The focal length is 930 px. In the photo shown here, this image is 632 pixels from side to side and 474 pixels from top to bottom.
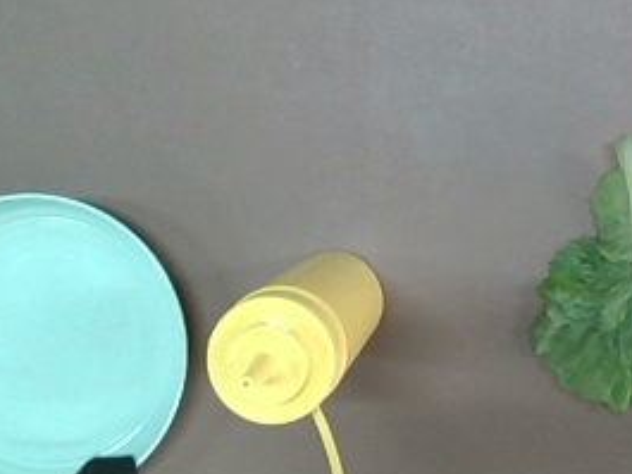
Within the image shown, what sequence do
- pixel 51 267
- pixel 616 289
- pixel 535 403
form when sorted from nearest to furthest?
pixel 616 289 → pixel 535 403 → pixel 51 267

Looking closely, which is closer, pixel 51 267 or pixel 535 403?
pixel 535 403

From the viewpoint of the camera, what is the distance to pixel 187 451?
0.64m

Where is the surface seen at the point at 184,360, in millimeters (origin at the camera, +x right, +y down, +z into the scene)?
(-80, 77, 615)

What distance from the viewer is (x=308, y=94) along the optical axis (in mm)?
600

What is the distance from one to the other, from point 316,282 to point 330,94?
153mm

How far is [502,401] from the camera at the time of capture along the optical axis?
0.60 metres

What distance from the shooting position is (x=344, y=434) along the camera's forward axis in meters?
0.62

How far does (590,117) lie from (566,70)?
34mm

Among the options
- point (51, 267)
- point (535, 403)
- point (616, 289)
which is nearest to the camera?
point (616, 289)

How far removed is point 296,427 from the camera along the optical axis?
0.62 metres

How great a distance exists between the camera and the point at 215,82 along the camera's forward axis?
2.007 feet

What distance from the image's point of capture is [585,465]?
0.59 m

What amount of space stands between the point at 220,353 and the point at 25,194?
0.23 metres

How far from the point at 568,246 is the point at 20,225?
1.157 feet

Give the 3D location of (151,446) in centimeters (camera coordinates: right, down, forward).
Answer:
(-10.0, 13.0, 62.0)

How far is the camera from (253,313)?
0.44 meters

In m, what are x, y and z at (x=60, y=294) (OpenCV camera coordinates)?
(-0.161, 0.035, 0.639)

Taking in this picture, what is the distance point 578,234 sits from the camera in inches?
22.62

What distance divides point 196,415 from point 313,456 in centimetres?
8.1

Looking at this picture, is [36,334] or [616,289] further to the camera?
[36,334]

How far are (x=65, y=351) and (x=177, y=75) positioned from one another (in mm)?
193
